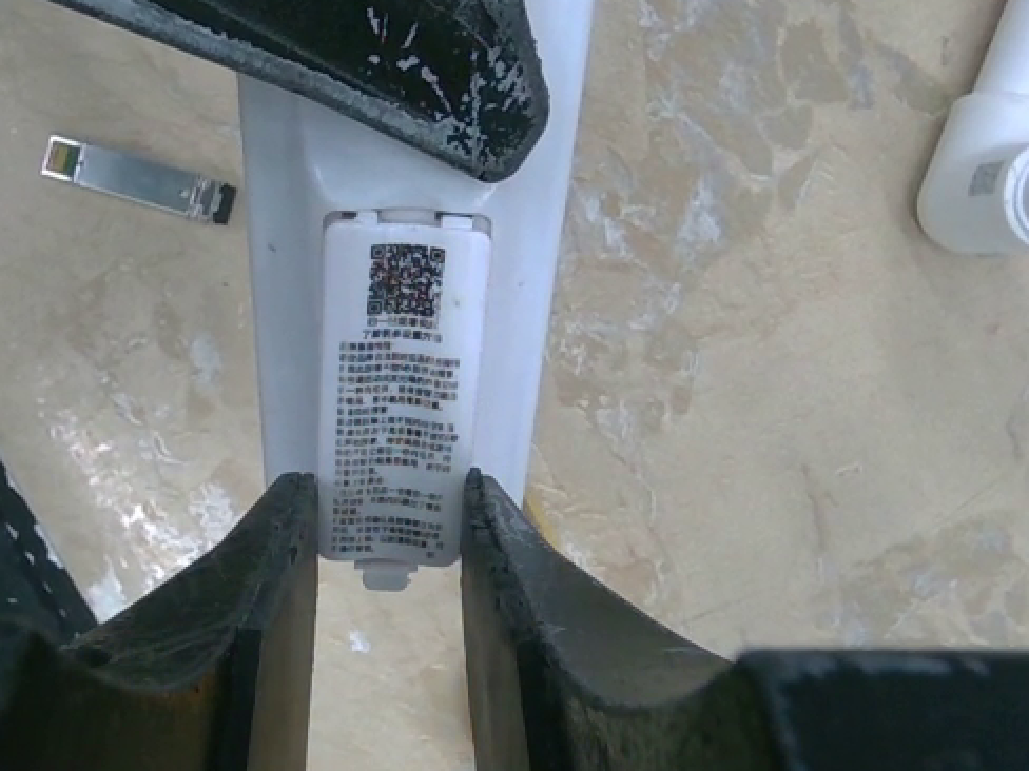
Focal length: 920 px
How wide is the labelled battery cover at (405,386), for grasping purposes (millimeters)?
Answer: about 22 millimeters
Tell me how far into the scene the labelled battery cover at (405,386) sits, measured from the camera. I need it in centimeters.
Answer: about 13.4 centimeters
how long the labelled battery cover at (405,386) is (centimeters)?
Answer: about 5.5 centimeters
